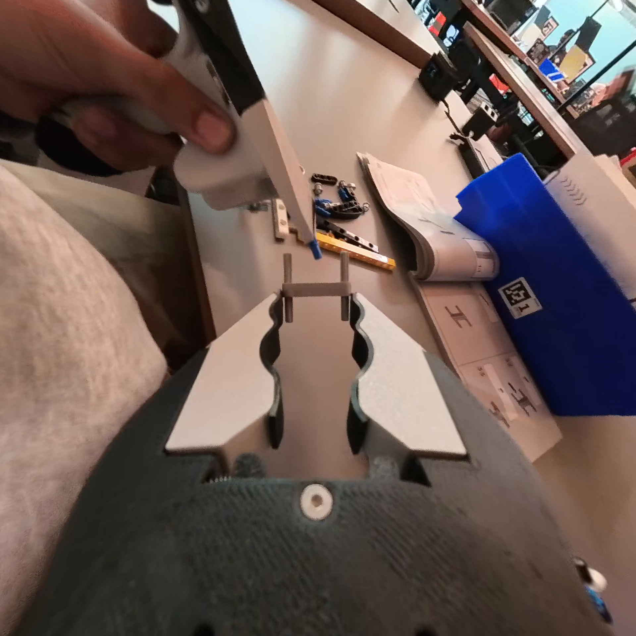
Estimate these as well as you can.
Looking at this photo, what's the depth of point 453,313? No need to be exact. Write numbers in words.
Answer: eleven inches
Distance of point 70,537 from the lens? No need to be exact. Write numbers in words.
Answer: two inches
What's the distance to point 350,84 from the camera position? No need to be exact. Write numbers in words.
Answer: sixteen inches
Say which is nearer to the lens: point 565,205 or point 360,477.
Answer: point 360,477
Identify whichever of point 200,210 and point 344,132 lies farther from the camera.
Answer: point 344,132
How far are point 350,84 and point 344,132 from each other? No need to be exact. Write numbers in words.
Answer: six inches
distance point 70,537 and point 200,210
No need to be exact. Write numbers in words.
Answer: seven inches
